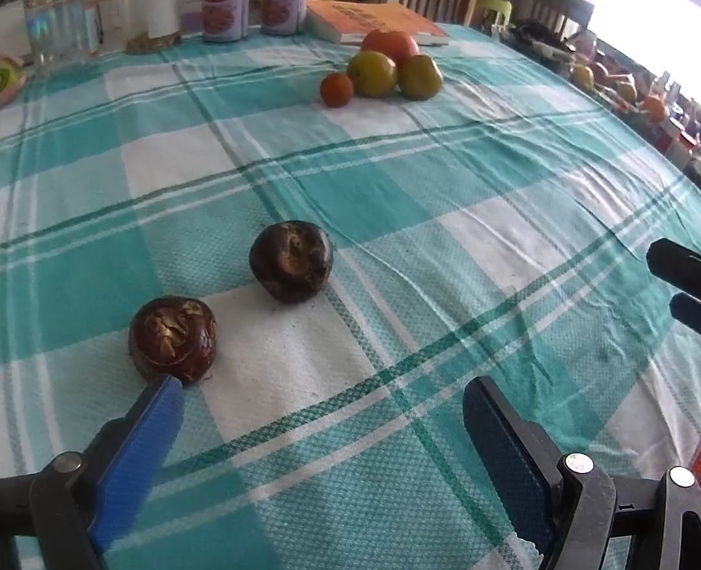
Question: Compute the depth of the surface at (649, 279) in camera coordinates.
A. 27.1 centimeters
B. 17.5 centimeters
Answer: A.

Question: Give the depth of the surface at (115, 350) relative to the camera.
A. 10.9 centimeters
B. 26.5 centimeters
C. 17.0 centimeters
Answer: C.

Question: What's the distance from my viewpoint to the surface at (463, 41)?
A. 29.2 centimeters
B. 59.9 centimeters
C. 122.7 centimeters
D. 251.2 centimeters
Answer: B.

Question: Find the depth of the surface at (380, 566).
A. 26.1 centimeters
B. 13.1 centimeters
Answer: B.

